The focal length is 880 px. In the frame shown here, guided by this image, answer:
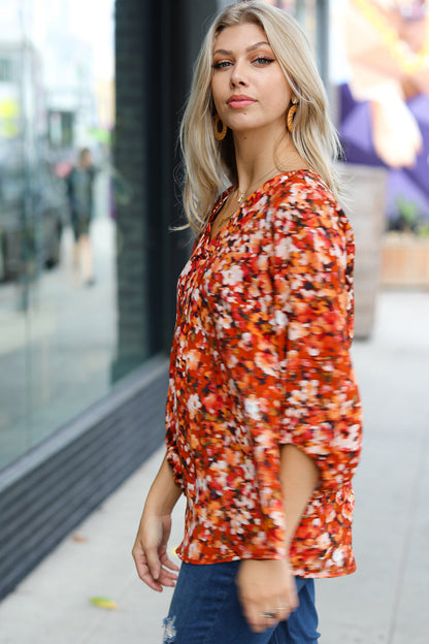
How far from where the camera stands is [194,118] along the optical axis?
5.19 ft

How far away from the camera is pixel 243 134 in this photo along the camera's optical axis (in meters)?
1.46

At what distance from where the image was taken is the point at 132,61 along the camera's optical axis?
15.7 ft

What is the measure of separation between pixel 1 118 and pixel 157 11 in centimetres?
186

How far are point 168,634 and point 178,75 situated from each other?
13.1ft

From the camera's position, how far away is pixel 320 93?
1.42 m

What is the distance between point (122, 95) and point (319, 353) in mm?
3760

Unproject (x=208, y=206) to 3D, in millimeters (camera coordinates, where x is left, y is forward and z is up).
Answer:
(11, 1709, 223)

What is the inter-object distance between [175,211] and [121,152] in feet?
1.67

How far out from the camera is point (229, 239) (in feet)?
4.47

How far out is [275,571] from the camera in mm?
1270

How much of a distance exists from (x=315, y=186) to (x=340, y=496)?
1.62ft

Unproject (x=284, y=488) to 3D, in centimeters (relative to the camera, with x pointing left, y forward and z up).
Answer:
(-10, 129, -24)

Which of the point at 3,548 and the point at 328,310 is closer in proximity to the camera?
the point at 328,310

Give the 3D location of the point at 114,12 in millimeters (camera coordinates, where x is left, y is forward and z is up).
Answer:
(514, 4562, 1596)

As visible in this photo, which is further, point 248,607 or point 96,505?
point 96,505

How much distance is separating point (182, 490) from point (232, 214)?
0.53 meters

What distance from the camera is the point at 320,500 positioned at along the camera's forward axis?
137cm

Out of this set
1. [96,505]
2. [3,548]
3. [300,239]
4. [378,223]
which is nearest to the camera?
[300,239]

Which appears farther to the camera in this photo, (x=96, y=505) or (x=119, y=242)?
(x=119, y=242)

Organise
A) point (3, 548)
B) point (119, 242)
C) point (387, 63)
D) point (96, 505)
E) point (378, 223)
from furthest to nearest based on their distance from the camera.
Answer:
point (387, 63), point (378, 223), point (119, 242), point (96, 505), point (3, 548)

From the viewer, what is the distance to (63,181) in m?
4.01

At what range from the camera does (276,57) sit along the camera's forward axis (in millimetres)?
1399
